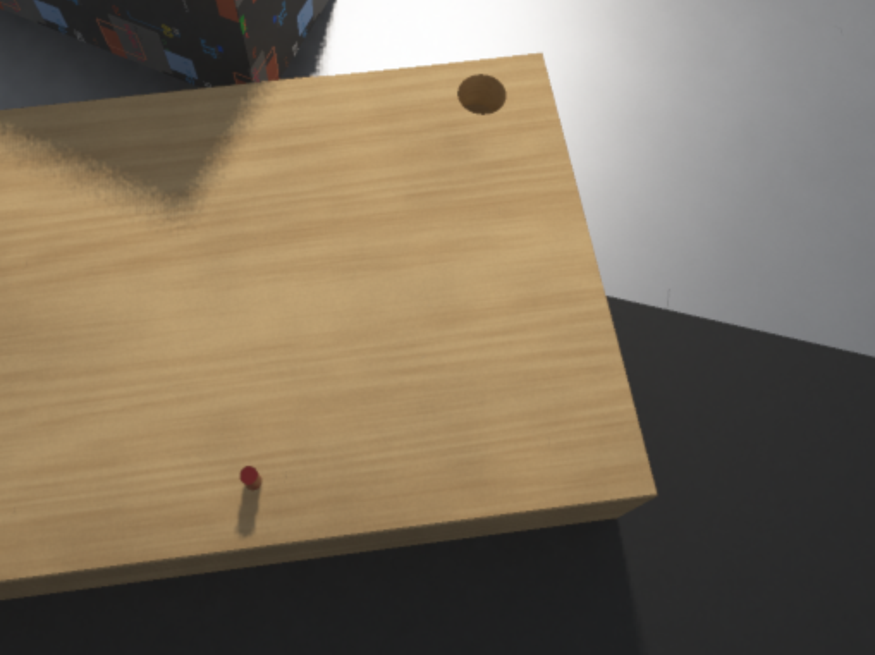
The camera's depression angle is 70°.
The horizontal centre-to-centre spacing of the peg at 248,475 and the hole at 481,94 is 5.2 inches.
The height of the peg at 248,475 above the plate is 0.3 inches.
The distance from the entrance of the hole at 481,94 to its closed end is 0.6 inches.
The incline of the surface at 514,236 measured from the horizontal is 0°.
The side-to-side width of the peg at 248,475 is 0.2 inches.
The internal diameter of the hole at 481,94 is 0.6 inches.
